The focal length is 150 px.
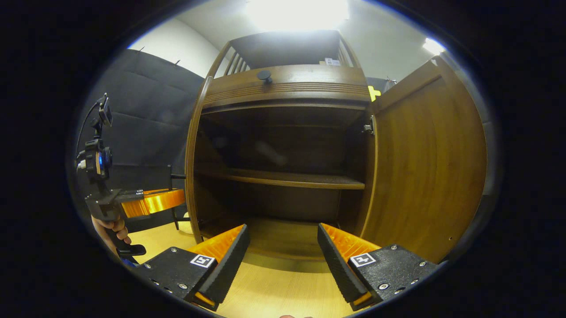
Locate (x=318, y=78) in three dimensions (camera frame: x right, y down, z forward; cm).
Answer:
(5.9, -16.6, 20.2)

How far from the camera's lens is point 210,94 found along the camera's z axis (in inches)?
9.79

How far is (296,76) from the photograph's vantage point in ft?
0.691

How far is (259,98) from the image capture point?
220 mm

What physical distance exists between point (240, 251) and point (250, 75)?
1.058 ft

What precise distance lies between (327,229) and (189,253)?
128 mm

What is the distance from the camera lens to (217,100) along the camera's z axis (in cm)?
24.1

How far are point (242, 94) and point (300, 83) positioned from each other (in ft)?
0.353

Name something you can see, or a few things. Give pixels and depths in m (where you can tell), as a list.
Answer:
- dark knob (264,75): 0.208 m
- shelf (283,179)
- worktop (274,296)
- cabinet (287,84): 0.212 m

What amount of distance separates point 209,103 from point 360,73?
309mm

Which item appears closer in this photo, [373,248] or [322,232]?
[373,248]

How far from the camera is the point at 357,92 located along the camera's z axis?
187mm

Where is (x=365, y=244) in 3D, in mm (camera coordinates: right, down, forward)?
(66, 75, 83)

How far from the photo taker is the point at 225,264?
0.222ft

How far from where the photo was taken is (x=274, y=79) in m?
0.218

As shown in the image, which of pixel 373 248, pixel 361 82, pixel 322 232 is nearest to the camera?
pixel 373 248

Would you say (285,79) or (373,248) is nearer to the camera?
(373,248)

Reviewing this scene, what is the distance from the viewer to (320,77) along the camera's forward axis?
201mm
